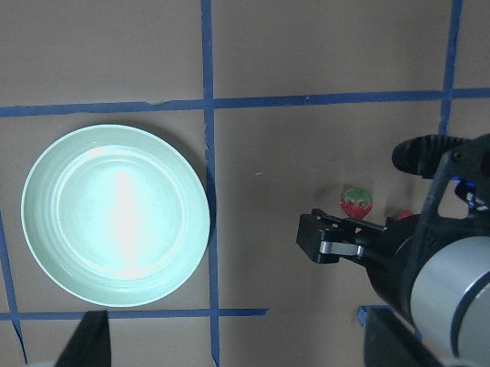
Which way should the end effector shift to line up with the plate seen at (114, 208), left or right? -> Left.
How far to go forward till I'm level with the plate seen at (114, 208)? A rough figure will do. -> 305 millimeters.
